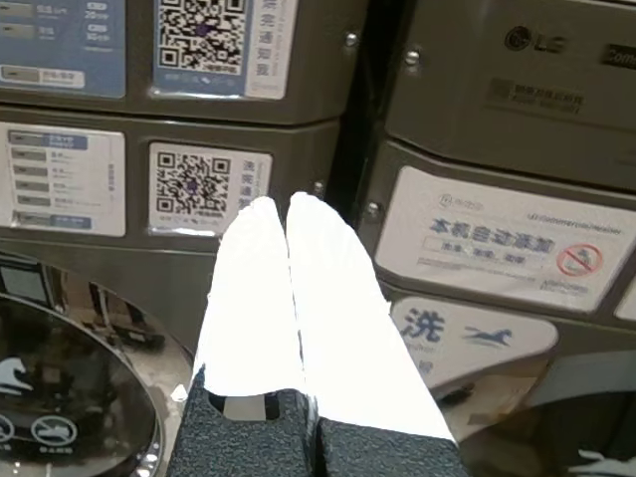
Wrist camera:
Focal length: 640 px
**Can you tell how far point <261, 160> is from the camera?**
54.9 centimetres

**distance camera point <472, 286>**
60.4 centimetres

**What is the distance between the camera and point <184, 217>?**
57.8 centimetres

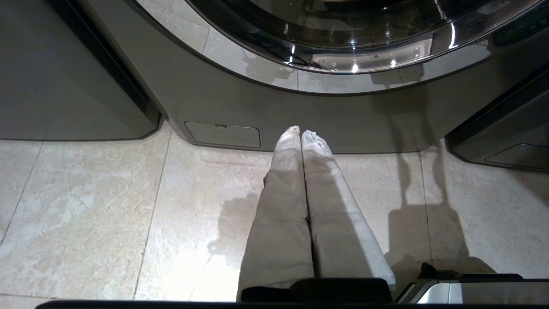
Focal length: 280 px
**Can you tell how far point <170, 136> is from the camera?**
77.5 centimetres

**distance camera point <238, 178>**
73.6 centimetres

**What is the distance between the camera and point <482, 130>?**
63.0 centimetres

